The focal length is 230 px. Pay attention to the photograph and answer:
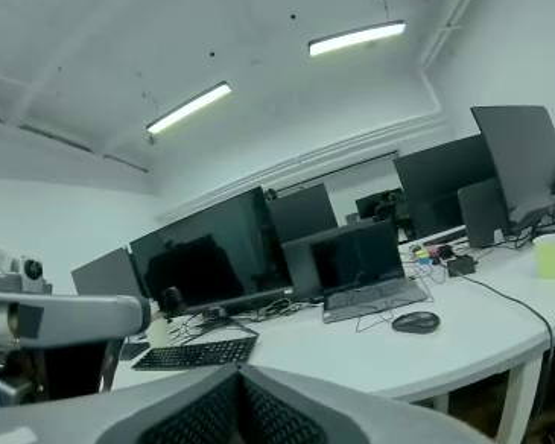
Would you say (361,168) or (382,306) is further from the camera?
(361,168)

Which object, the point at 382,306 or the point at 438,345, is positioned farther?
the point at 382,306

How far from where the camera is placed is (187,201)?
365.3cm

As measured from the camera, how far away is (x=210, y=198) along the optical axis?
3.627 meters

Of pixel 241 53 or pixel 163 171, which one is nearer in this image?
pixel 241 53

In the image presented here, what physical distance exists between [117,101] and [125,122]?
466 millimetres

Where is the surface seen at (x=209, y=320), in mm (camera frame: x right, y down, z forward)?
(-297, 433, 921)

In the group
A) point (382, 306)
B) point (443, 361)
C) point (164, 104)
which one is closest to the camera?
point (443, 361)

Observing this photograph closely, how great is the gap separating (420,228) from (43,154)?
386.6cm

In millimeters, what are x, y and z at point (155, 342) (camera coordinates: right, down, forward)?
(-439, 440, 690)

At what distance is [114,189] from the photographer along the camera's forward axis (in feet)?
10.068

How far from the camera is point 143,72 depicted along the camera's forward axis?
229.2cm

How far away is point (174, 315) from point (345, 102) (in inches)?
141.80

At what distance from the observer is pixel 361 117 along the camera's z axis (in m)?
3.286

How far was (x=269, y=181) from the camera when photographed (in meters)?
3.606

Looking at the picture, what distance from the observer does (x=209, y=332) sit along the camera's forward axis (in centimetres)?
80.0

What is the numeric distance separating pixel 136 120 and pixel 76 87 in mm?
1007

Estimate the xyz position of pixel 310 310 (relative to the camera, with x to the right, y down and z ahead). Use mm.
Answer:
(123, 305, 764)

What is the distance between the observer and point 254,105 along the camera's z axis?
3.535 metres

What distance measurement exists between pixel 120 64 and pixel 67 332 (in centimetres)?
316.9

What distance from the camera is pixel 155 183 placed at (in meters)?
3.913

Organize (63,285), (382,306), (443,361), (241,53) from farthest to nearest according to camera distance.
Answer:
1. (241,53)
2. (63,285)
3. (382,306)
4. (443,361)

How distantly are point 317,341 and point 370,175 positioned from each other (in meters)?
3.551
